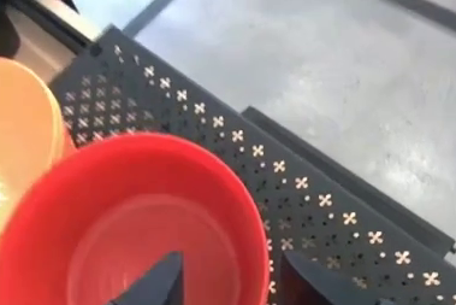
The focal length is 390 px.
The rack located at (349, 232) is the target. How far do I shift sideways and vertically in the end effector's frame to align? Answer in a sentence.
In the tool frame, pointing the fingers straight at the rack located at (349, 232) calls for a shift of 2.6 in to the right and 1.2 in down.
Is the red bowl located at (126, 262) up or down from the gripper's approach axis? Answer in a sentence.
In the gripper's own frame, the vertical direction toward the red bowl located at (126, 262) is down.
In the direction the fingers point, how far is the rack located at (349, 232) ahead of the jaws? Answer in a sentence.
In the gripper's forward direction, the gap from the tips to the rack located at (349, 232) measures 3.7 in.
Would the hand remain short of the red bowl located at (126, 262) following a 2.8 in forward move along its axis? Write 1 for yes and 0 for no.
1
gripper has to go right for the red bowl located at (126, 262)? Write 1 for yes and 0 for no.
0
